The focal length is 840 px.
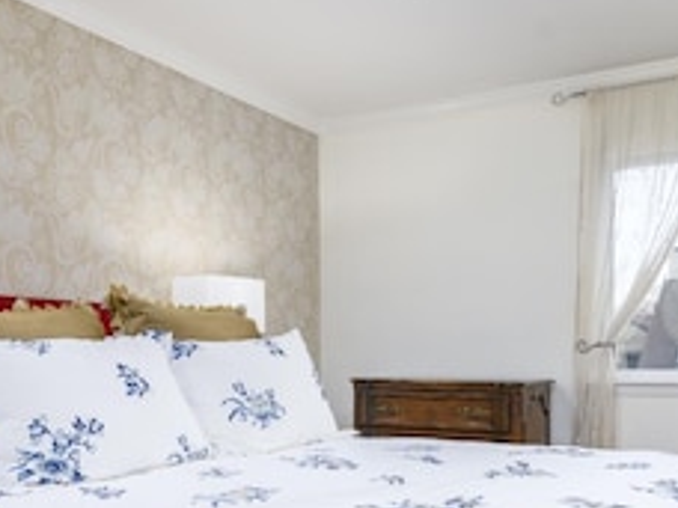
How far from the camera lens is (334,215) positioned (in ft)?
17.7

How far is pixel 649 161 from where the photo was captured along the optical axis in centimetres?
454

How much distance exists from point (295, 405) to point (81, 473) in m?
1.04

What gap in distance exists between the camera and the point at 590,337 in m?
4.53

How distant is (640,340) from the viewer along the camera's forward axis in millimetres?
4553

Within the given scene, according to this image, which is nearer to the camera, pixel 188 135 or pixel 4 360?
pixel 4 360

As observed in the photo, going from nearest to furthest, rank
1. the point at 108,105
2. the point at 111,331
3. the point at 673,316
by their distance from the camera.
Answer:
the point at 111,331 → the point at 108,105 → the point at 673,316

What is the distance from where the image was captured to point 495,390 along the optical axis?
433 cm

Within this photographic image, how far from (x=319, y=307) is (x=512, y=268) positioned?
47.9 inches

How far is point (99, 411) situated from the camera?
2.06m

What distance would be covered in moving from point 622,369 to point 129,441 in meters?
3.18

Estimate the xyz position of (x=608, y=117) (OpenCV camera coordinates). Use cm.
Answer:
(136, -67, 465)

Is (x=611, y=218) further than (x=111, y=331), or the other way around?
(x=611, y=218)

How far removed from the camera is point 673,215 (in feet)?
14.5

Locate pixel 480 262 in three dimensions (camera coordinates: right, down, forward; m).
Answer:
(0.78, 0.08, 4.93)

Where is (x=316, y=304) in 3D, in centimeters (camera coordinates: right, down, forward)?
(-16, 34, 529)

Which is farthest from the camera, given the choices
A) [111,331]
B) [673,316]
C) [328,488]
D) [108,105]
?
[673,316]

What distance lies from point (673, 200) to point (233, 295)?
2261mm

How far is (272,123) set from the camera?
16.3 ft

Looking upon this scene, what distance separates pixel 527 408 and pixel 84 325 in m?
2.49

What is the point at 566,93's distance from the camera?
15.6ft

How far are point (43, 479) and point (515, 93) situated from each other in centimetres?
372
